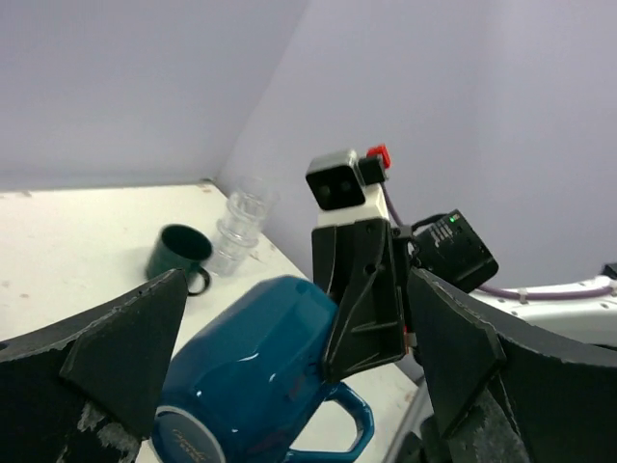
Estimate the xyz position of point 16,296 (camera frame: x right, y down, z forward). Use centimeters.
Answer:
(-37.3, 7.8, 46.5)

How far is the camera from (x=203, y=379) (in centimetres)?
17.0

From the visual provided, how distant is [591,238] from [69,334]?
2.623 feet

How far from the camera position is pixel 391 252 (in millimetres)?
261

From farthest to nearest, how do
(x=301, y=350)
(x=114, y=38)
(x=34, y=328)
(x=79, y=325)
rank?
1. (x=114, y=38)
2. (x=34, y=328)
3. (x=301, y=350)
4. (x=79, y=325)

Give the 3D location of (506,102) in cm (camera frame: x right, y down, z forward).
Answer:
(36.0, -24.7, 69.9)

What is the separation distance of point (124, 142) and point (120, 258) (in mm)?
261

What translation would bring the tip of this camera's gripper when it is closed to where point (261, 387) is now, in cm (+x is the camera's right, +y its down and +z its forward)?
(-1.6, 4.6, 2.5)

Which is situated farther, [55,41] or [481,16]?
[481,16]

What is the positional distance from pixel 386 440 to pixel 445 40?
748 mm

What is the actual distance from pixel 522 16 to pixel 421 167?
1.033ft

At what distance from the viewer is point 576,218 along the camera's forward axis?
2.206ft

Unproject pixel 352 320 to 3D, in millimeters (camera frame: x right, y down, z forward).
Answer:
(22, 51, 222)

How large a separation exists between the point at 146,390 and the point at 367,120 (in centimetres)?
79.3

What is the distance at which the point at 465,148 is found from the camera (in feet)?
2.44

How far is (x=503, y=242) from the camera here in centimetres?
73.5

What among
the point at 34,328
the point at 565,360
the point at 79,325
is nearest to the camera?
the point at 565,360

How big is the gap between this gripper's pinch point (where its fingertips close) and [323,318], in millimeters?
73

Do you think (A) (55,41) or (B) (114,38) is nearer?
(A) (55,41)

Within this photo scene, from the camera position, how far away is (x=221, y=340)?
0.19 metres

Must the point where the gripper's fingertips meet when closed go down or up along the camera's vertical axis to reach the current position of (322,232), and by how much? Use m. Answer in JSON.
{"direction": "up", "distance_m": 0.026}

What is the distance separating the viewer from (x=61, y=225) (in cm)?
59.3

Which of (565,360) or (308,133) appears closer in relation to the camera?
(565,360)

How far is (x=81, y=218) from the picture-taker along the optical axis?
2.061ft

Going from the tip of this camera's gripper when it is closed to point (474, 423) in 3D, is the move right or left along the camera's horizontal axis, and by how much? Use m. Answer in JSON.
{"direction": "right", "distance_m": 0.042}

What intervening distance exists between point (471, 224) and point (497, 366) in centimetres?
74.1

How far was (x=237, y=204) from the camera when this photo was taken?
2.157ft
